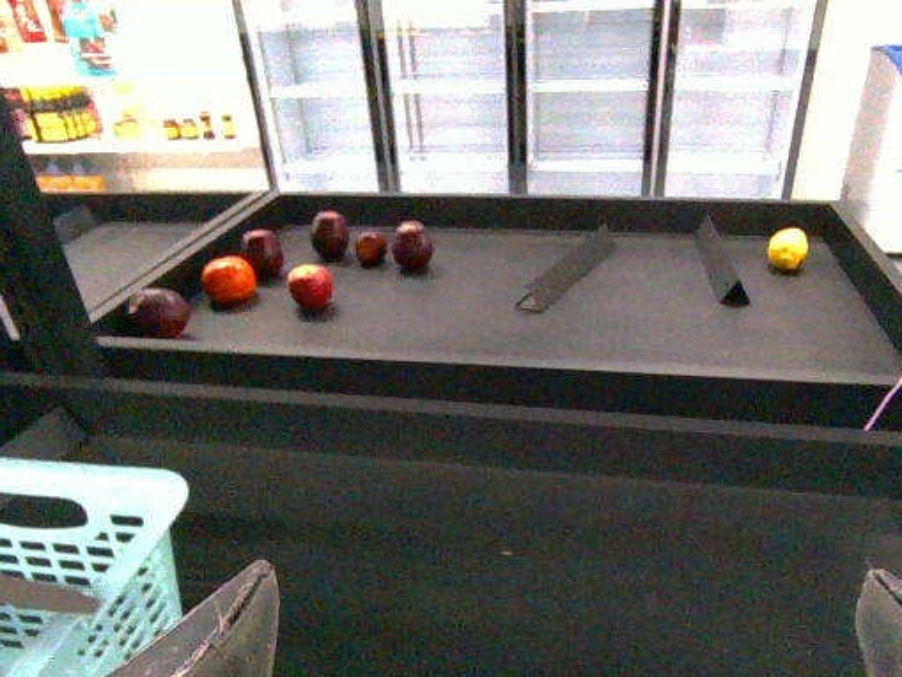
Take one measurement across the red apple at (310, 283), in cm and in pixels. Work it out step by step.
True span ≈ 7.7 cm
Edges: (310, 264), (310, 311)
Apparent span = 311 - 264 = 47 px
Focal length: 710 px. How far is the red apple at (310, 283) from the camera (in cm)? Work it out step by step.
Depth = focal length · true span / apparent span = 710 · 7.7 / 47 = 116.3 cm
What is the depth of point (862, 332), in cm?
107.4
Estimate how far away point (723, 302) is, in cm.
118.7
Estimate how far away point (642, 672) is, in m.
0.586
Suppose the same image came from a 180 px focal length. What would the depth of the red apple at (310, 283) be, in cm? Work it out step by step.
Depth = focal length · true span / apparent span = 180 · 7.7 / 47 = 29.5 cm
